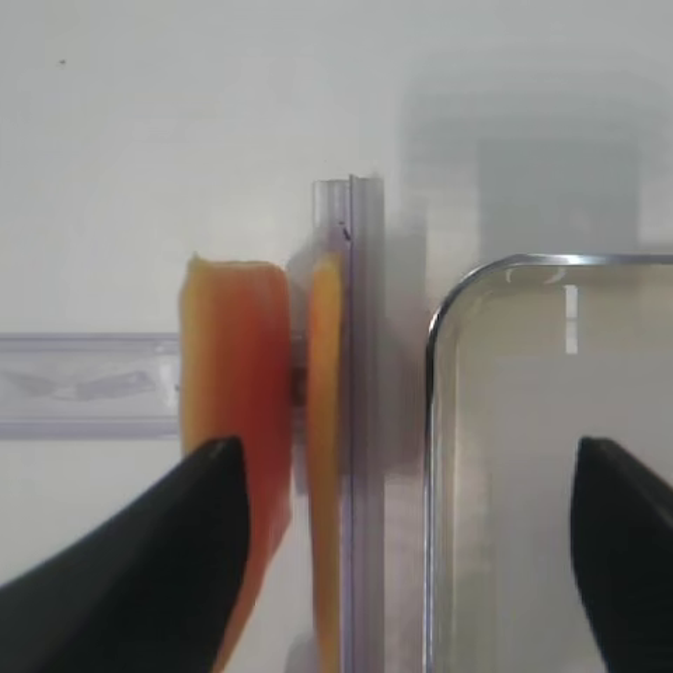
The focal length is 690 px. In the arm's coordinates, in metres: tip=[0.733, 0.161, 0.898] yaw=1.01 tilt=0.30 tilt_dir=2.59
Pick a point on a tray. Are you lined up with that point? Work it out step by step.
Tray: at (439, 422)
Spot straight below the gripper: (407, 367)
Error right in the image: about 0.012 m
Error up in the image: about -0.019 m
Image right, in the arm's axes = (cos(yaw), sin(yaw)) = (cos(1.01), sin(1.01)) = (0.532, 0.847)
Image up, in the arm's axes = (-sin(yaw), cos(yaw)) = (-0.847, 0.532)
Move = error right * image right + error up * image up = 0.012 * (0.532, 0.847) + (-0.019) * (-0.847, 0.532) = (0.022, 0.000) m
Goal = tip + move = (0.733, 0.161) + (0.022, 0.000) = (0.755, 0.161) m
Distance to move = sqrt(0.022^2 + 0.000^2) = 0.022 m
Lined up (within 0.02 m)? 0.022 >= 0.02, so no
